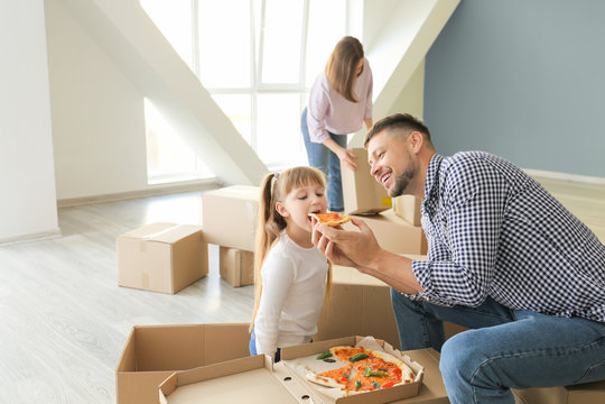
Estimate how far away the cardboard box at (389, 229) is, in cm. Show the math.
Endpoints: (362, 217), (425, 254)
Real size: about 36.5 cm
Apparent size = sqrt((425 - 362)^2 + (254 - 217)^2) = 73 px
Focal length: about 580 px
Distance from the camera = focal length * real size / apparent size = 580 * 36.5 / 73 = 290.0 cm
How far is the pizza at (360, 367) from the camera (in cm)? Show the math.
Endpoints: (305, 374), (414, 374)
Real size: about 27.2 cm
Apparent size = 414 - 305 = 109 px
Distance from the camera = focal length * real size / apparent size = 580 * 27.2 / 109 = 144.7 cm
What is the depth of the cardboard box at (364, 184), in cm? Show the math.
Endpoints: (362, 148), (362, 215)
Real size: about 36.8 cm
Apparent size = 215 - 148 = 67 px
Distance from the camera = focal length * real size / apparent size = 580 * 36.8 / 67 = 318.6 cm
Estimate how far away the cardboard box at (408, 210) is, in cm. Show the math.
Endpoints: (411, 195), (412, 225)
Real size: about 14.8 cm
Apparent size = sqrt((412 - 411)^2 + (225 - 195)^2) = 30 px
Distance from the camera = focal length * real size / apparent size = 580 * 14.8 / 30 = 286.1 cm
